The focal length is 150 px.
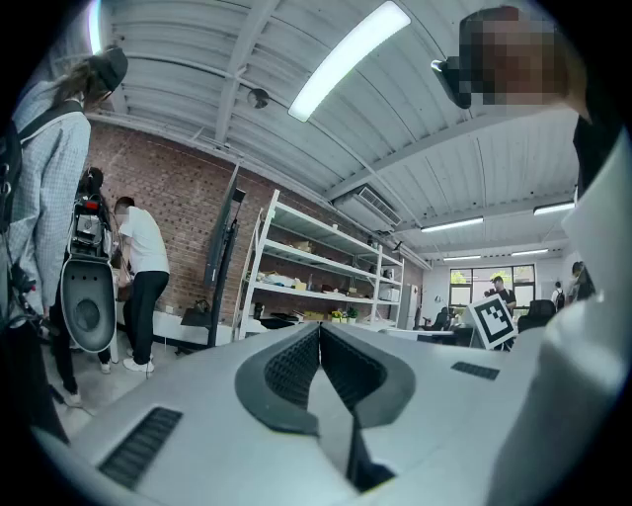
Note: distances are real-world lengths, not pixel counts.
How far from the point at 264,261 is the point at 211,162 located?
5.283ft

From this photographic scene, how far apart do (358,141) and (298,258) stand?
176.8 cm

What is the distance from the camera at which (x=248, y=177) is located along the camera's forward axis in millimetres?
1953

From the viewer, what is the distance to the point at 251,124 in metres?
1.518

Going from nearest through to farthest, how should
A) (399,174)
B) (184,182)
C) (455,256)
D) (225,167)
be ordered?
(184,182)
(225,167)
(399,174)
(455,256)

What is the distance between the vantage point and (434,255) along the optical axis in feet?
15.497

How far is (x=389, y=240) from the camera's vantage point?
3650 mm

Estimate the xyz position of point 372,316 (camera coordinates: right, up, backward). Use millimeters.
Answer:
(938, -1088, -2285)

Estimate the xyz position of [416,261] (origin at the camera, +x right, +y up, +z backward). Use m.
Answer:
(3.680, -0.360, -4.902)

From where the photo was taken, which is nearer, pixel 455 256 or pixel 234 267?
pixel 234 267

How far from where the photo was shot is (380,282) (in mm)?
3103

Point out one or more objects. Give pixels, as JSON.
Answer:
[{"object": "shelving", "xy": [316, 282]}]

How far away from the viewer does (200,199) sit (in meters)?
1.579

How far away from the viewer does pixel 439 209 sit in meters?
2.426

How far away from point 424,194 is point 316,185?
1964mm

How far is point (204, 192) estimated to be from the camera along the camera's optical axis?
1.608 meters

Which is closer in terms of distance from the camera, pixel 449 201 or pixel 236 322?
pixel 236 322

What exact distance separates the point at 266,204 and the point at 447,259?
5995 millimetres
